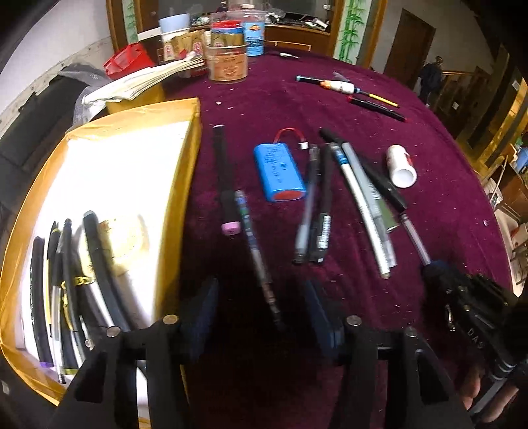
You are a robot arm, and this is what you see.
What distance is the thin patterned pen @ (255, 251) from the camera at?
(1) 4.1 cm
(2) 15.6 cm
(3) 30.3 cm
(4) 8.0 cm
2
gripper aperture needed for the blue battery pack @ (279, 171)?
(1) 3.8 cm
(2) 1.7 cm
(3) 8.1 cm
1
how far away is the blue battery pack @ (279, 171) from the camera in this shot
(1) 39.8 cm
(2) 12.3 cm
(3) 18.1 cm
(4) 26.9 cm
3
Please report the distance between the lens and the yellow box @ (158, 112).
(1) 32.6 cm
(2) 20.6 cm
2
